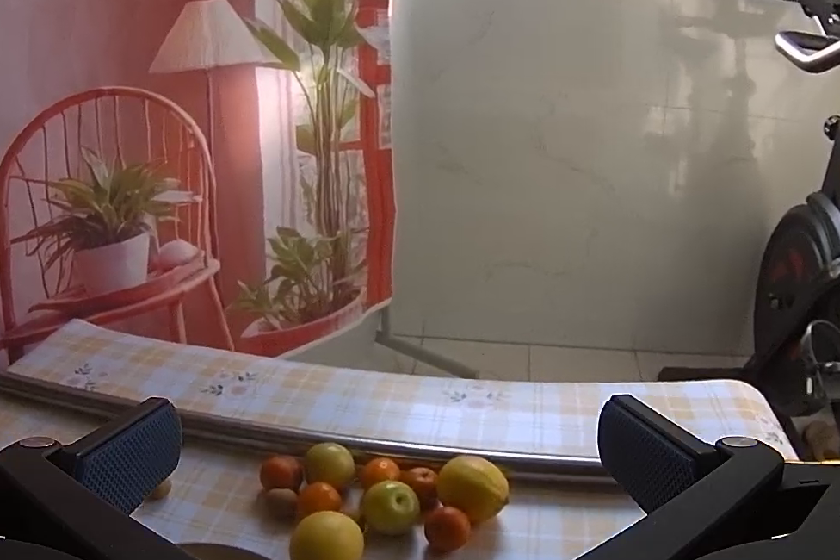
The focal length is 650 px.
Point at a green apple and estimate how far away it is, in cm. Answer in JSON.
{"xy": [387, 506], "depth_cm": 49.2}
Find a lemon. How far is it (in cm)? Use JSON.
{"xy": [473, 486], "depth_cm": 50.3}
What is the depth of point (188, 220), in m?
1.11
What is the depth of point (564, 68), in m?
1.49
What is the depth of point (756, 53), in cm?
138.8
